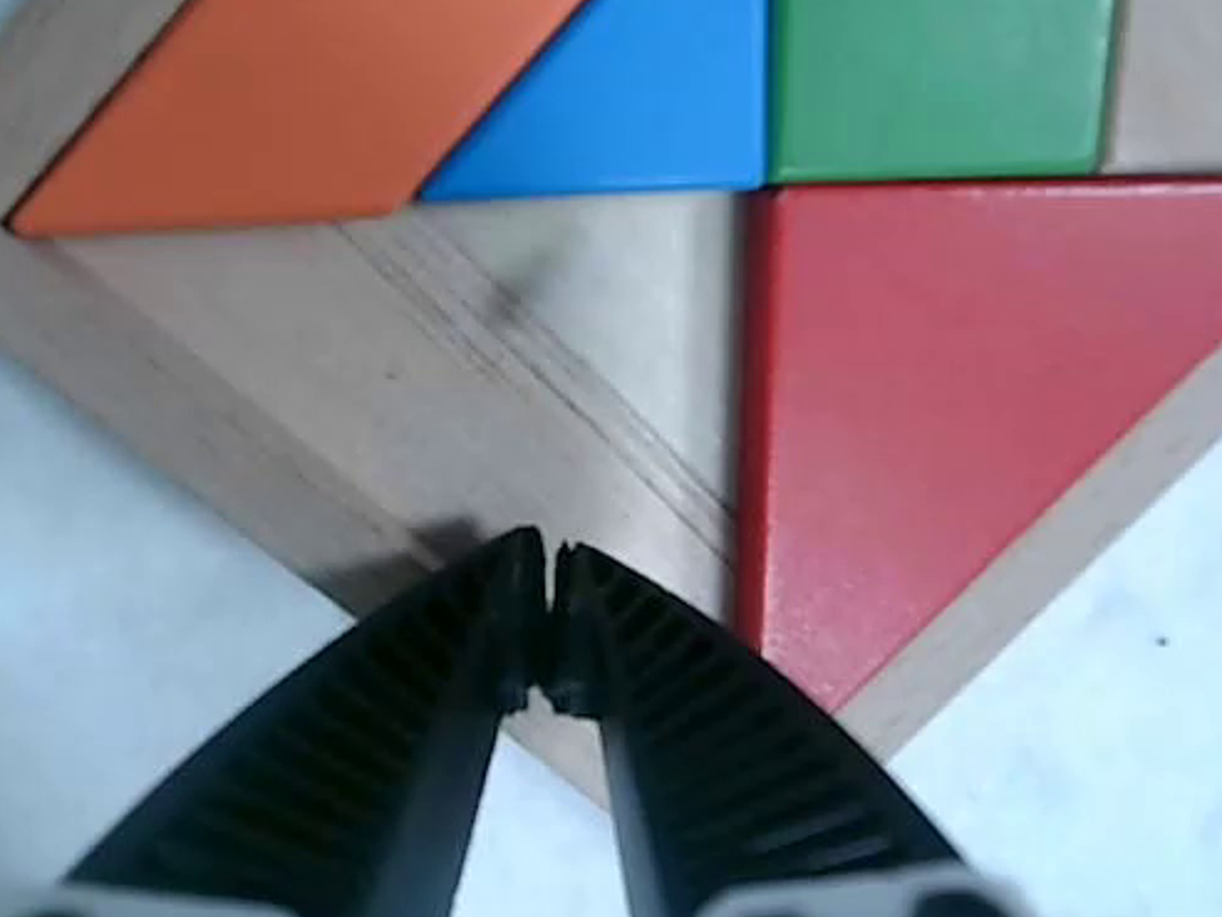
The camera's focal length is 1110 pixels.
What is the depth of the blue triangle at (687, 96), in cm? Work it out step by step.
True span ≈ 2.7 cm
Edge pixels: (583, 6), (768, 167)
Span in pixels = √((768 - 583)² + (167 - 6)²) = 245 px
Distance = focal length · true span / span in pixels = 1110 · 2.7 / 245 = 12.2 cm
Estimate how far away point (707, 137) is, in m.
0.127
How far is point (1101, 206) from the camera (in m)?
0.137
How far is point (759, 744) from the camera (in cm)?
9.5
